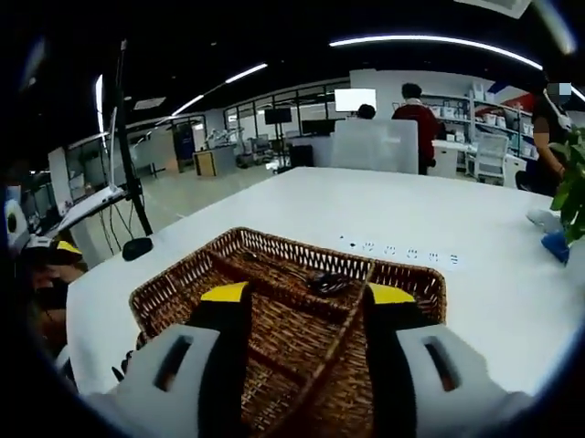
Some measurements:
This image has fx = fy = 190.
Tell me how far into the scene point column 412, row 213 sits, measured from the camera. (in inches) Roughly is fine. I'd estimate 17 inches.
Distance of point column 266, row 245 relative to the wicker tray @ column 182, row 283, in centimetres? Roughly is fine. Close to 16 centimetres.
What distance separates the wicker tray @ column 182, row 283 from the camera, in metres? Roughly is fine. 0.25 metres from the camera.
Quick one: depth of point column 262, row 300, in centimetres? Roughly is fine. It's about 23 centimetres away.
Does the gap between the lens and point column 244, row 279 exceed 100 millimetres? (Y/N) Y.
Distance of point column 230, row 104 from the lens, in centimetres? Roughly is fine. I'd say 527 centimetres.
